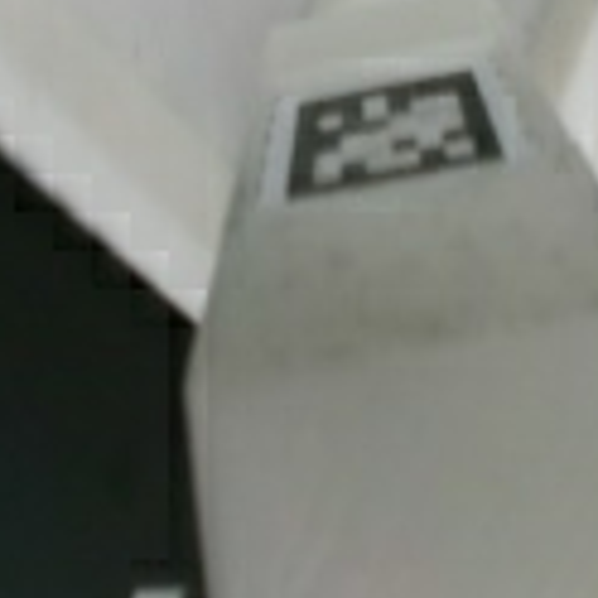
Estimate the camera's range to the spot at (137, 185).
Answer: About 4.7 inches
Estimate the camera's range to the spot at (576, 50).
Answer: About 4.2 inches
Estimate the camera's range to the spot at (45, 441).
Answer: About 6.2 inches
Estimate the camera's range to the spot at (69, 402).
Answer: About 6.1 inches
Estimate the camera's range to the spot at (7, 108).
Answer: About 4.7 inches
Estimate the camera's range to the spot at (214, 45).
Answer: About 5.4 inches
